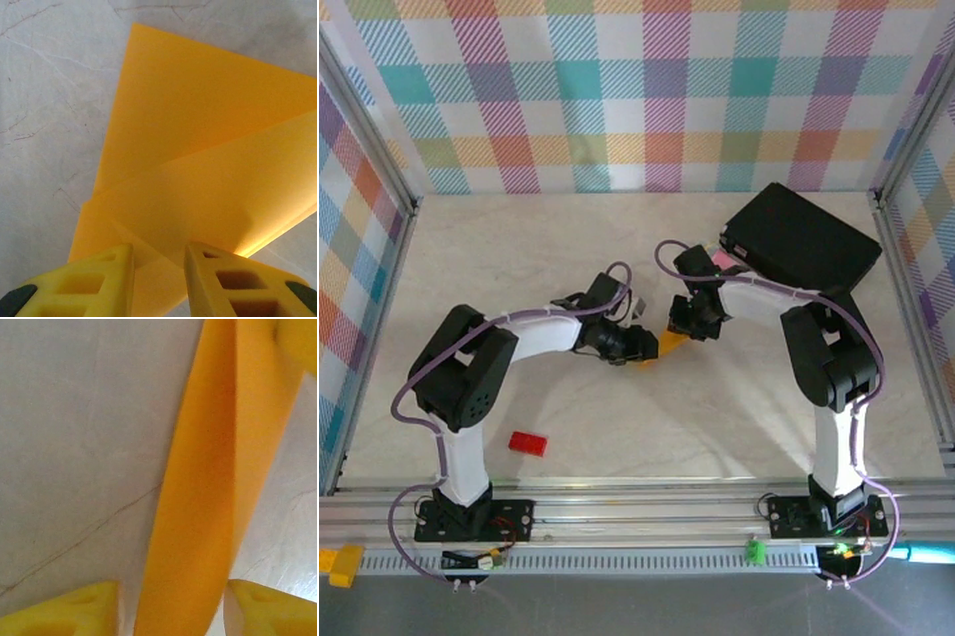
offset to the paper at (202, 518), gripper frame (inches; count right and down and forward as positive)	[0.3, -0.5, 0.8]
